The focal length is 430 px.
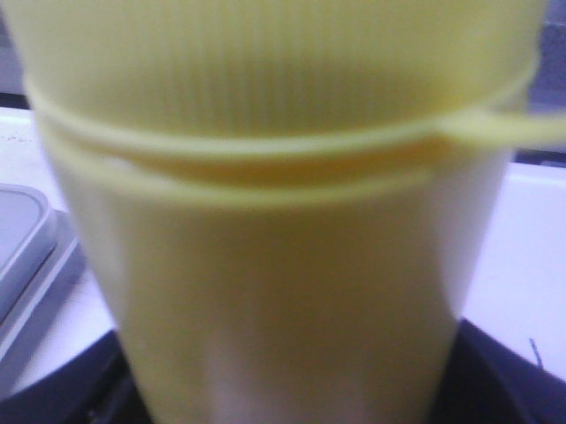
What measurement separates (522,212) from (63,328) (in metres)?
0.261

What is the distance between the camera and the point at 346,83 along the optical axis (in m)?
0.106

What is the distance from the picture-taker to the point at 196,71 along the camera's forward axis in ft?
0.310

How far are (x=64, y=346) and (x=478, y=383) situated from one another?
17.1 centimetres

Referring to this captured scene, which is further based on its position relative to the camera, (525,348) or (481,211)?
(481,211)

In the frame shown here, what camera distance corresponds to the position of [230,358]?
0.235ft

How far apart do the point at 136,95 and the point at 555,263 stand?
0.235 m

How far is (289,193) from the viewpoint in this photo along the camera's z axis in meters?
0.080

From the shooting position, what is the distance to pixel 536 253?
0.798 ft

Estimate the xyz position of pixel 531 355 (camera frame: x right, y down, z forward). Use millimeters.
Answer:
(110, 68, 193)

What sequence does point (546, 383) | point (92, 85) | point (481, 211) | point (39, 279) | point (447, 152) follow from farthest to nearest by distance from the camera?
point (481, 211) → point (39, 279) → point (447, 152) → point (92, 85) → point (546, 383)

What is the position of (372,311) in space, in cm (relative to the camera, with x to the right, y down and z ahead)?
(1.3, 1.6, 6.2)

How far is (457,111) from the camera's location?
0.644 ft

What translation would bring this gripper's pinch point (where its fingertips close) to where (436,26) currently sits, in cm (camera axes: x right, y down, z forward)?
(4.7, -8.8, 2.4)

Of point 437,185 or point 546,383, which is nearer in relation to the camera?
point 546,383

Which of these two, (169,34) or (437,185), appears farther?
(437,185)

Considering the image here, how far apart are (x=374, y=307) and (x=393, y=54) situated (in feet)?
0.257

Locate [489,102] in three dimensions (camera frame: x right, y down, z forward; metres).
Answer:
(0.095, -0.045, 0.199)

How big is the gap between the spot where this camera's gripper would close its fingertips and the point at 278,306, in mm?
49

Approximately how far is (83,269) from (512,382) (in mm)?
199

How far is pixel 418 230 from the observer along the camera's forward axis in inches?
4.29

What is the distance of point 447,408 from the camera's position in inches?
3.10

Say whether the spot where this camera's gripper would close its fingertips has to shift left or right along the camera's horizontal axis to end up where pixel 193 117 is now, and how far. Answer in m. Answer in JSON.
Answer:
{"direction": "left", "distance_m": 0.022}

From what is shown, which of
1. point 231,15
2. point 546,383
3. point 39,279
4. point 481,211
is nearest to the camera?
point 546,383

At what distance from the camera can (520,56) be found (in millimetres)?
236

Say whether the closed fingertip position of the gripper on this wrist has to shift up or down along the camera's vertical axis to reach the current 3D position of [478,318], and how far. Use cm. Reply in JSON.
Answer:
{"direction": "down", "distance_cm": 2.3}

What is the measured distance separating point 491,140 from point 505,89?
2.7 cm
